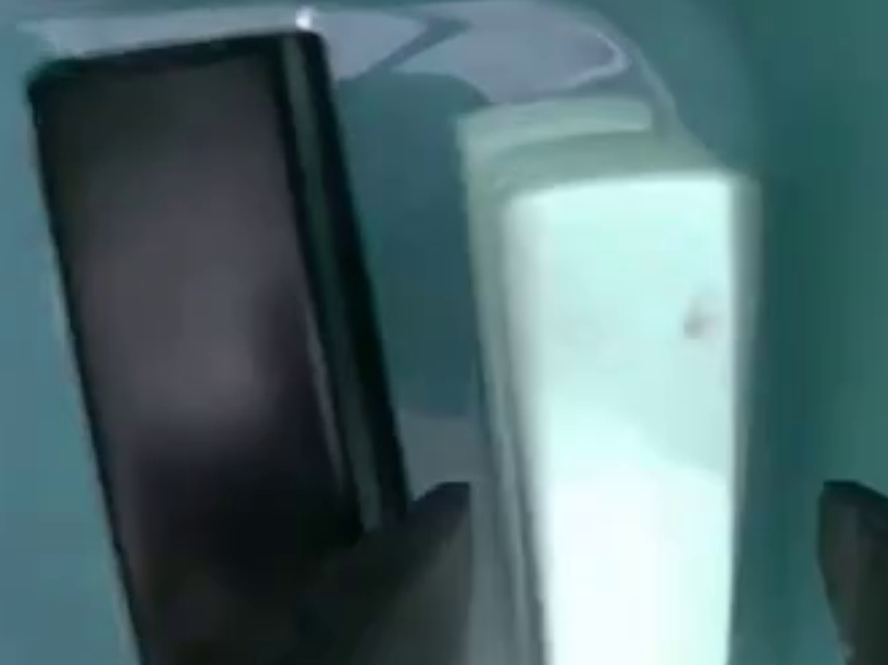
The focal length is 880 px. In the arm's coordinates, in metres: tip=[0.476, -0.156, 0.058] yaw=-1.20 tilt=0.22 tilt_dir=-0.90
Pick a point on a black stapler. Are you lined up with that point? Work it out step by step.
Black stapler: at (200, 308)
Spot straight below the gripper: (618, 476)
Gap right in the image ≈ -0.053 m
Gap up in the image ≈ 0.025 m
Image right, in the arm's axes = (cos(yaw), sin(yaw)) = (cos(-1.20), sin(-1.20)) = (0.362, -0.932)
Image up, in the arm's axes = (-sin(yaw), cos(yaw)) = (0.932, 0.362)
Move = gap right * image right + gap up * image up = -0.053 * (0.362, -0.932) + 0.025 * (0.932, 0.362) = (0.004, 0.058) m
Target = tip + move = (0.476, -0.156) + (0.004, 0.058) = (0.480, -0.098) m
Length of the move = sqrt(0.004^2 + 0.058^2) = 0.058 m
Lined up (within 0.02 m)? 0.058 >= 0.02, so no
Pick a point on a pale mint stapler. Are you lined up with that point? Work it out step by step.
Pale mint stapler: at (609, 405)
Spot straight below the gripper: (618, 476)
Gap right in the image ≈ -0.001 m
Gap up in the image ≈ 0.010 m
Image right, in the arm's axes = (cos(yaw), sin(yaw)) = (cos(-1.20), sin(-1.20)) = (0.362, -0.932)
Image up, in the arm's axes = (-sin(yaw), cos(yaw)) = (0.932, 0.362)
Move = gap right * image right + gap up * image up = -0.001 * (0.362, -0.932) + 0.010 * (0.932, 0.362) = (0.009, 0.005) m
Target = tip + move = (0.476, -0.156) + (0.009, 0.005) = (0.485, -0.151) m
Length of the move = sqrt(0.009^2 + 0.005^2) = 0.010 m
Lined up (within 0.02 m)? 0.010 < 0.02, so yes
